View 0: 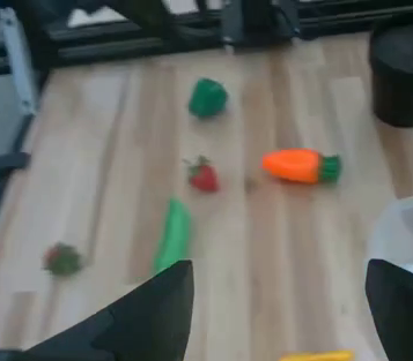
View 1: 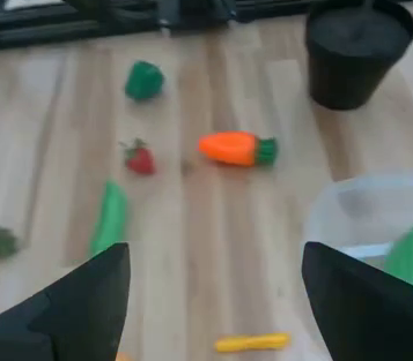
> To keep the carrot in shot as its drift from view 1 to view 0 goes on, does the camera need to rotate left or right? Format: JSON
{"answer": "right"}
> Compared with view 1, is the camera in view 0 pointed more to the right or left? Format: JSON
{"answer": "left"}
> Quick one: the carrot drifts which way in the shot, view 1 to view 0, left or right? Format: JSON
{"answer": "right"}
